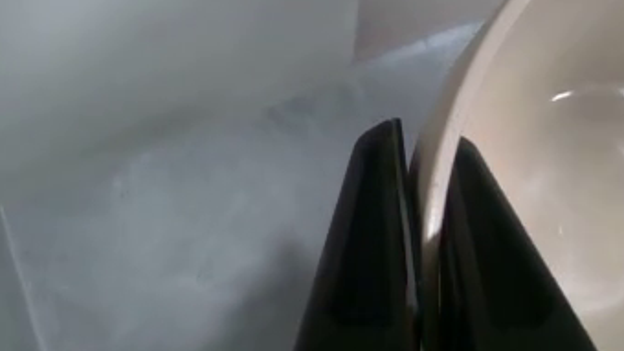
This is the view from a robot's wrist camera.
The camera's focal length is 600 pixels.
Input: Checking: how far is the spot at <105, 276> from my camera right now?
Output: Measured from the camera, the spot at <105, 276> is 661 mm away.
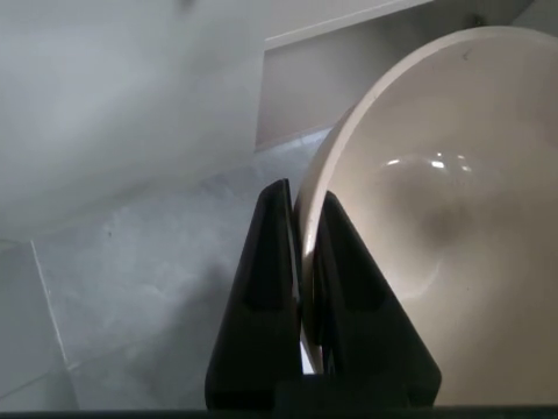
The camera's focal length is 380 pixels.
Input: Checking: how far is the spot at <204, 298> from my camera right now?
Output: Measured from the camera, the spot at <204, 298> is 652 mm away.
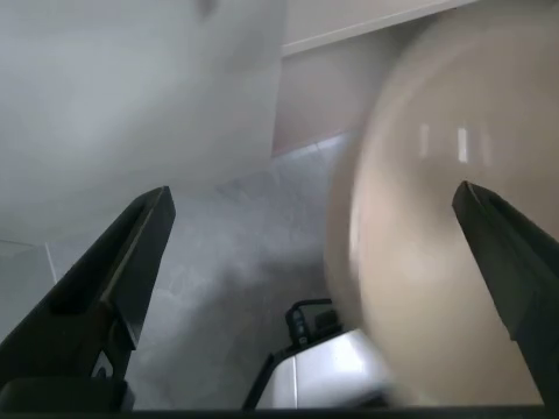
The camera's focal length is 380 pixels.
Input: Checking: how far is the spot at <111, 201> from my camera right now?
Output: Measured from the camera, the spot at <111, 201> is 503 mm away.
